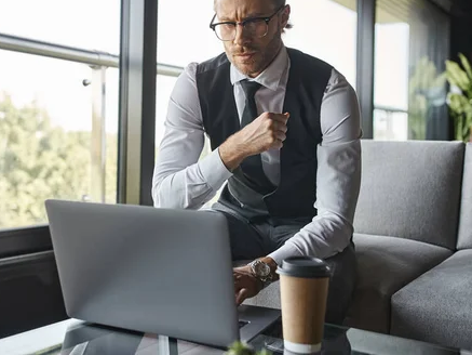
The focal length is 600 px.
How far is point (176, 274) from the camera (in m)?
1.020
